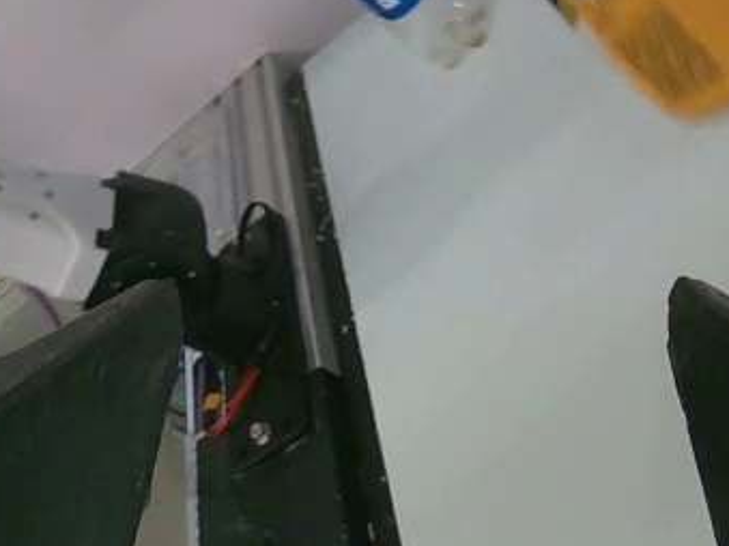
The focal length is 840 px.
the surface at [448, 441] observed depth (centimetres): 47.3
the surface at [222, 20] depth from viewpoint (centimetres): 78.2
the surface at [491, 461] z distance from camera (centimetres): 44.8
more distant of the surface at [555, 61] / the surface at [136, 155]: surface at [136, 155]
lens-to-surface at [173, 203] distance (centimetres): 54.7
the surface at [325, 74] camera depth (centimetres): 73.0
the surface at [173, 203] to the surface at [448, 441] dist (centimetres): 23.0
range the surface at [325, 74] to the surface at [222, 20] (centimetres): 12.8
